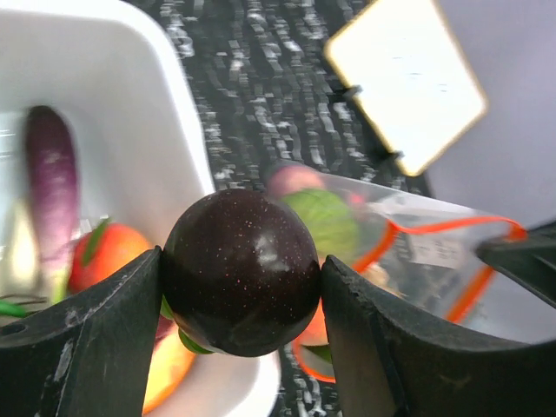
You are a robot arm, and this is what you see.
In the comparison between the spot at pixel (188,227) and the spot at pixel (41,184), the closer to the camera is the spot at pixel (188,227).
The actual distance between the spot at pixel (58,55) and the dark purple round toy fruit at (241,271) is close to 0.243 meters.
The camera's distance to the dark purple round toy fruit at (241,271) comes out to 0.118 meters.
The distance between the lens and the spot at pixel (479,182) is 0.819 meters.
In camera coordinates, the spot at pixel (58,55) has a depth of 0.259 meters.
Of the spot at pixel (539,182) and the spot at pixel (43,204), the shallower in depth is the spot at pixel (43,204).
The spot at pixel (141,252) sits 0.302 meters from the camera.
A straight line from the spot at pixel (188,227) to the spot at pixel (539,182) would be 0.817 meters long.
